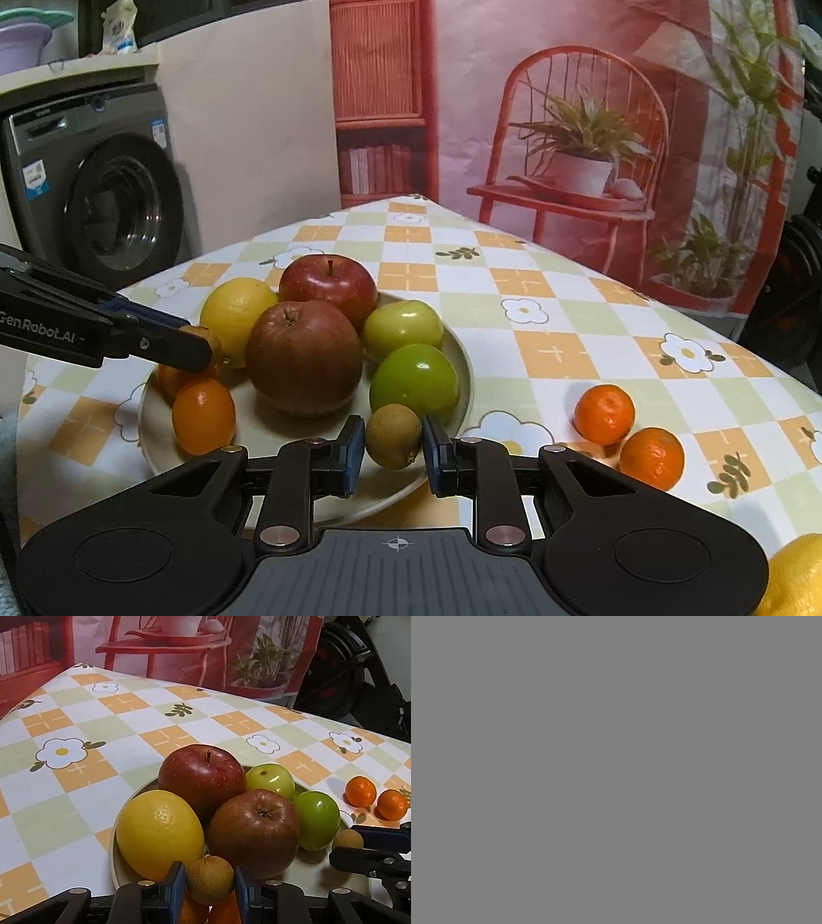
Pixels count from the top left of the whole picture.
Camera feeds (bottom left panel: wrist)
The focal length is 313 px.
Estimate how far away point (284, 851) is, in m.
0.20
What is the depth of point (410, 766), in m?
0.44
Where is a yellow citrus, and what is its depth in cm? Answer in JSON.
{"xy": [158, 833], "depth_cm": 18.0}
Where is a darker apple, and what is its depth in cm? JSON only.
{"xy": [253, 833], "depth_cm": 18.9}
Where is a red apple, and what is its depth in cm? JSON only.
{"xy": [201, 781], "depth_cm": 21.8}
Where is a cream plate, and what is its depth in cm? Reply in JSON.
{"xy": [114, 852], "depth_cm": 19.3}
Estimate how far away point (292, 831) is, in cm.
19.7
